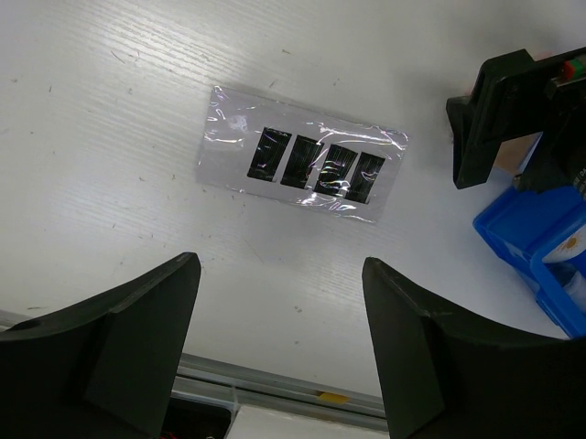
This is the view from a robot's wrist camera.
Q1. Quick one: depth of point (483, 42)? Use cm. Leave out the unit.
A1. 29.3

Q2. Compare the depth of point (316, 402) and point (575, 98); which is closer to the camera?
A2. point (575, 98)

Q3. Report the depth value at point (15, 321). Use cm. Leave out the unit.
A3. 32.7

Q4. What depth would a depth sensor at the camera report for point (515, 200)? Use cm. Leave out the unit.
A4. 32.7

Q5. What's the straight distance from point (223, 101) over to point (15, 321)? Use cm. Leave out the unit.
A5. 27.8

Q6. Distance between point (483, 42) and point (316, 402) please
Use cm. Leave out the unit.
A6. 39.9

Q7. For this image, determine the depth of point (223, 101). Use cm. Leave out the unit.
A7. 28.1

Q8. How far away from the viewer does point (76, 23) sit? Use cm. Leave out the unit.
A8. 25.4

